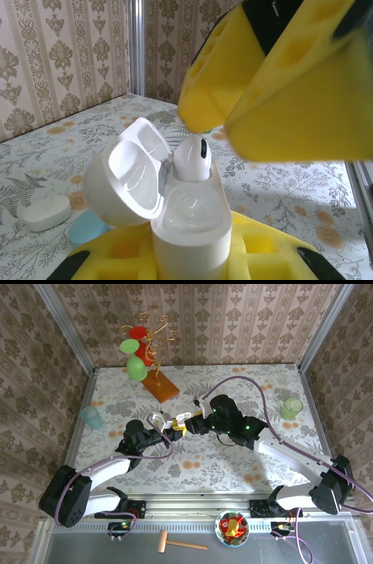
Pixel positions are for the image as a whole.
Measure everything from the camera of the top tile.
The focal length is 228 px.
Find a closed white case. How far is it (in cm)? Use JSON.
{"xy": [45, 211], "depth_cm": 31.2}
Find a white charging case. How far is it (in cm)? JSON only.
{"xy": [189, 227], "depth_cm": 5.6}
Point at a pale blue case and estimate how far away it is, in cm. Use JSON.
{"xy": [84, 227], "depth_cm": 29.7}
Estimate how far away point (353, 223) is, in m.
0.377
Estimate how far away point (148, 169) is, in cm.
7.2
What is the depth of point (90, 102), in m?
0.708
